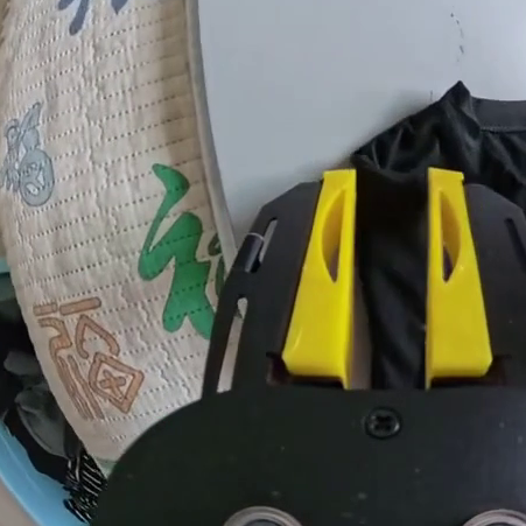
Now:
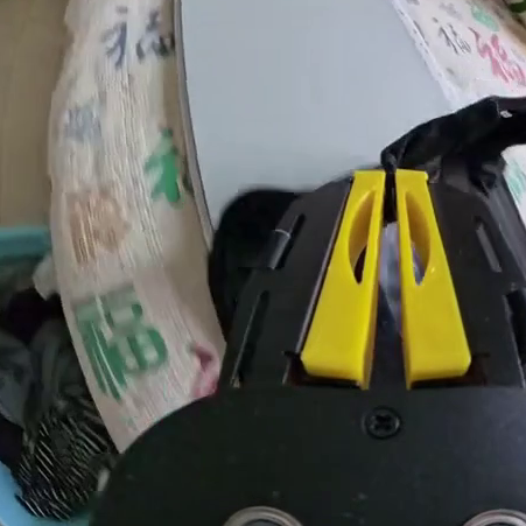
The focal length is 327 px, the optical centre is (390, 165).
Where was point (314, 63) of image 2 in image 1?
[459, 9]
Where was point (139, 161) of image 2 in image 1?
[125, 247]
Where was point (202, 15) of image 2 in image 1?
out of view
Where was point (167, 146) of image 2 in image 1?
[175, 211]
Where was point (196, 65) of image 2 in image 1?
[225, 16]
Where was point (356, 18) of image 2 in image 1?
out of view
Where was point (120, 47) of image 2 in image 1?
out of view
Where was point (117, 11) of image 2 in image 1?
out of view
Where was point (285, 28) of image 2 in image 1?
out of view
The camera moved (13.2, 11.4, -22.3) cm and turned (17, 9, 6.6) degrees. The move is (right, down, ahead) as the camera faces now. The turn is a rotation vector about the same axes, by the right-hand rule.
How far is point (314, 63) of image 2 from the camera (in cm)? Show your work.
Match in image 1: (459, 9)
Lens distortion: too large to triangulate
Estimated depth ~ 52.8 cm
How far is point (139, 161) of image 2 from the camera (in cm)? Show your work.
Match in image 1: (125, 247)
Lens distortion: too large to triangulate
Estimated depth ~ 33.0 cm
